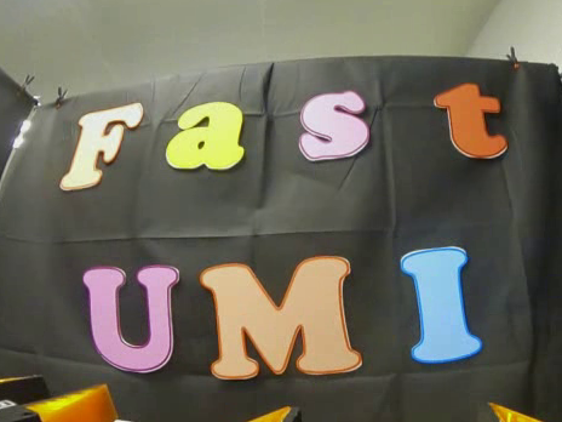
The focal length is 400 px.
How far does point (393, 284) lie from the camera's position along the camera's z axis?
0.927m

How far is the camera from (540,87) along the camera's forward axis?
3.857 feet

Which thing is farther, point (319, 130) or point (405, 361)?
point (319, 130)

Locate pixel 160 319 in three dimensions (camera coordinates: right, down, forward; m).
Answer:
(-0.331, 0.305, 0.989)

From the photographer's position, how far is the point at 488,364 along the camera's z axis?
0.785m

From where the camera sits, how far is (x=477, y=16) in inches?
97.80

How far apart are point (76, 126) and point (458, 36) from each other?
2.808m

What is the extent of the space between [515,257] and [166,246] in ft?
3.087

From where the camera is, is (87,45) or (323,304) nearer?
(323,304)

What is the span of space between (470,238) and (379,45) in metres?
2.552

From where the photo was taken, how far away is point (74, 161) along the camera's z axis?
1.334 meters

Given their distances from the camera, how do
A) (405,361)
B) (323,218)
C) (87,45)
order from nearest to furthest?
(405,361) < (323,218) < (87,45)

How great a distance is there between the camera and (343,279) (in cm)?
95.9

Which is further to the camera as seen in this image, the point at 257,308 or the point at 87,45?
the point at 87,45

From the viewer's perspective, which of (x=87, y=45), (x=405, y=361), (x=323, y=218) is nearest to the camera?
(x=405, y=361)

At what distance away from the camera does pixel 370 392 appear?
0.826 m

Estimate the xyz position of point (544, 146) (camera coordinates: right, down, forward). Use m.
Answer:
(0.793, -0.262, 1.032)

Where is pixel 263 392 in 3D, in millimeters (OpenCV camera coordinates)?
(-62, 487, 878)

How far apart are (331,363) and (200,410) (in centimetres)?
37.5

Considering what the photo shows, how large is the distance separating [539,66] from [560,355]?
1236 millimetres

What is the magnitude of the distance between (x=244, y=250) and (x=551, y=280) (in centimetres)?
81.9

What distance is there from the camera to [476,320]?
0.842 metres

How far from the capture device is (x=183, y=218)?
111.6cm
